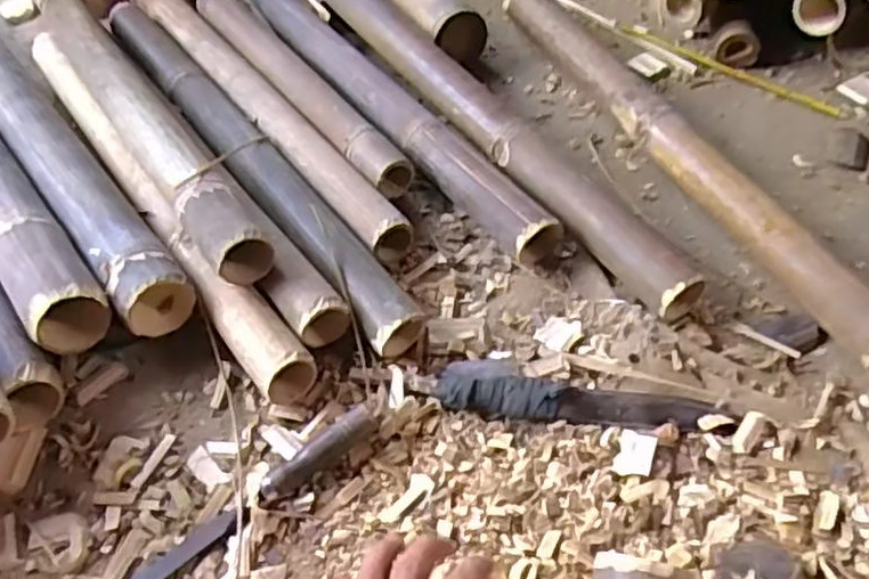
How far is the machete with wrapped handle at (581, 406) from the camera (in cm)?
64.1
